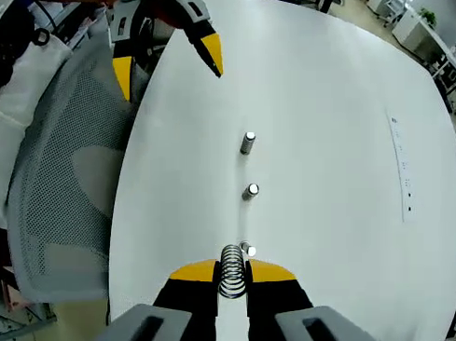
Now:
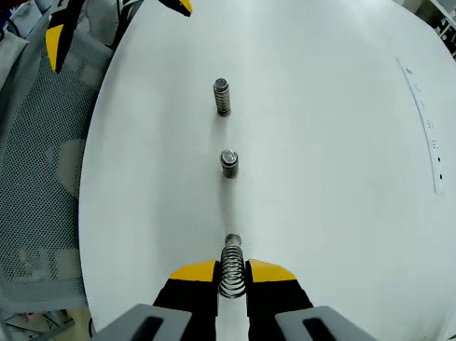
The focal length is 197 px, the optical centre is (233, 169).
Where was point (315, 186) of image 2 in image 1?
[306, 211]
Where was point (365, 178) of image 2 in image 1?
[344, 207]
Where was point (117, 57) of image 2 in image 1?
[153, 86]
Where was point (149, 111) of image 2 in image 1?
[185, 142]
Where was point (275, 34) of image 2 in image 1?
[287, 85]
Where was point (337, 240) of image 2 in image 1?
[320, 251]
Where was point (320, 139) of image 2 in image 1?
[313, 177]
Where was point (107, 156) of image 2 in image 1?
[146, 173]
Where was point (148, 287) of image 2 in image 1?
hidden
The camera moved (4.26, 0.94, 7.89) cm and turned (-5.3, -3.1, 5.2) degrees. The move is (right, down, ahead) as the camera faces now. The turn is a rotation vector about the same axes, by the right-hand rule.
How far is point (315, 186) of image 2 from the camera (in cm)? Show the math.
Match in image 1: (306, 211)
Lens distortion: too large to triangulate
Depth by eye ≈ 21.1 cm
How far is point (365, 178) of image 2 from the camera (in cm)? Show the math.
Match in image 1: (344, 207)
Lens distortion: too large to triangulate
Depth by eye ≈ 21.2 cm
